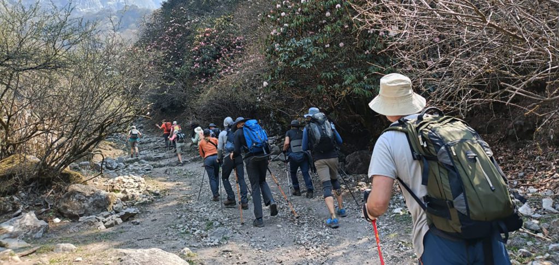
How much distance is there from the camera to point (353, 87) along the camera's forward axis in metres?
9.08

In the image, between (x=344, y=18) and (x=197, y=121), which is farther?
(x=197, y=121)

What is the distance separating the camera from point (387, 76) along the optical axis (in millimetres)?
2695

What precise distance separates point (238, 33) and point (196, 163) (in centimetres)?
836

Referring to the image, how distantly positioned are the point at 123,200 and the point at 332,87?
6.11 metres

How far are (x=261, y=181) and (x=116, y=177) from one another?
24.9 feet

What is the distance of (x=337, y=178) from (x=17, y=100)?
792 cm

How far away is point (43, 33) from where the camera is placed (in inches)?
330

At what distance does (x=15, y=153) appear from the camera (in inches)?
360

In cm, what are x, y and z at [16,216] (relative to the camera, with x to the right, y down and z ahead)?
(-546, 174, 777)

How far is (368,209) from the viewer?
2.39 m

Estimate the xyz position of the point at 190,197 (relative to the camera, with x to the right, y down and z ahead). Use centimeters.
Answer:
(-243, 178, 1028)

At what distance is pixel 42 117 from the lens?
9156mm

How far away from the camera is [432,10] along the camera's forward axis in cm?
474

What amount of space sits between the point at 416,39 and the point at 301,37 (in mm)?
4882

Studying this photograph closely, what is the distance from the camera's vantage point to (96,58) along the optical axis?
1045 cm

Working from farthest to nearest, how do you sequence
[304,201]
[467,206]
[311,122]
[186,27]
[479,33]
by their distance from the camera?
[186,27], [304,201], [311,122], [479,33], [467,206]

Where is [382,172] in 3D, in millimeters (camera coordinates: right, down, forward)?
(628, 245, 2275)

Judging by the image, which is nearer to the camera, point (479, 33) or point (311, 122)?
point (479, 33)

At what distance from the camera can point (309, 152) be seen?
29.9 ft

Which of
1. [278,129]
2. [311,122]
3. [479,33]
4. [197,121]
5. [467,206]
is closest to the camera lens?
[467,206]

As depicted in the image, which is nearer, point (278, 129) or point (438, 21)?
point (438, 21)

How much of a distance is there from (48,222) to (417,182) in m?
8.26
